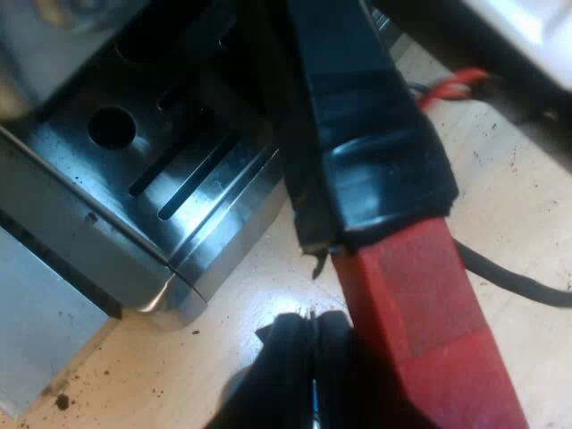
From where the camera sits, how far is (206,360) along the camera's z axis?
273 millimetres

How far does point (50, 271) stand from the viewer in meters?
0.220

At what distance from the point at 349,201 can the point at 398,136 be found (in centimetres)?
1.5

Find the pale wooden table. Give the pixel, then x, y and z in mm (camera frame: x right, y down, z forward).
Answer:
(268, 277), at (-13, 26, 288)

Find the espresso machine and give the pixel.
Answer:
(98, 223)

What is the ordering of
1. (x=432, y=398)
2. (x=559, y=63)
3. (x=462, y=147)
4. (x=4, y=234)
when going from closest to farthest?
1. (x=432, y=398)
2. (x=559, y=63)
3. (x=4, y=234)
4. (x=462, y=147)

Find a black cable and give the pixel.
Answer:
[509, 277]

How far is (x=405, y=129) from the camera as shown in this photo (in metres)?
0.092

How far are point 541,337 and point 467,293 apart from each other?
0.840 ft

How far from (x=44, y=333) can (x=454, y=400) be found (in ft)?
0.589

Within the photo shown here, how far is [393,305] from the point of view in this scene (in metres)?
0.087

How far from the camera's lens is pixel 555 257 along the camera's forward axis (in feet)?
1.062

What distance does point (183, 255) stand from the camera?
0.227m

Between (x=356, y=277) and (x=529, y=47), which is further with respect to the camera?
(x=529, y=47)

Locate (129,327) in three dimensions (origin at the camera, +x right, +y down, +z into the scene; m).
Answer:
(-0.081, 0.049, 0.268)

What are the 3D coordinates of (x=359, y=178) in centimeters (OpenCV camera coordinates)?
(1.1, -0.8, 8.9)

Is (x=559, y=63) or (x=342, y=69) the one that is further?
(x=559, y=63)

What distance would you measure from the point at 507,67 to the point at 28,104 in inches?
7.27

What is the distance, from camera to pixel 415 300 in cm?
8.7

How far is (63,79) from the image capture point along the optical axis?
0.230 metres
